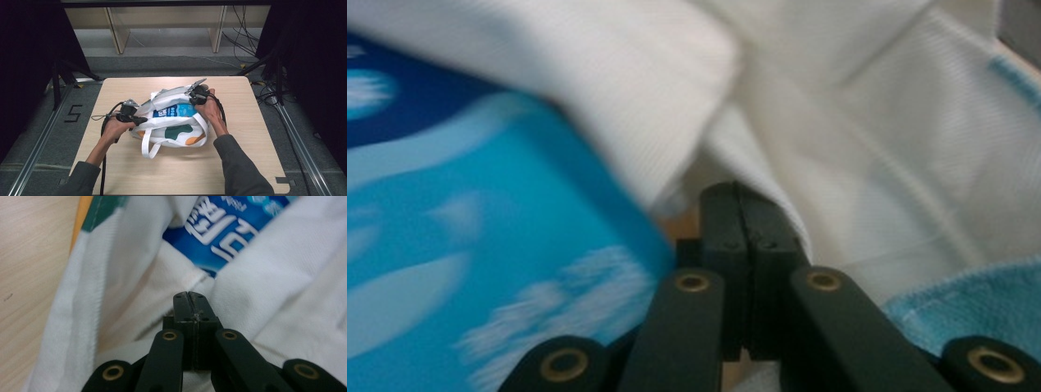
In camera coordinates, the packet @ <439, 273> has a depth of 75 millimeters.
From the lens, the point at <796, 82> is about 145 millimeters away.
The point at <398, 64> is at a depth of 82 millimeters.
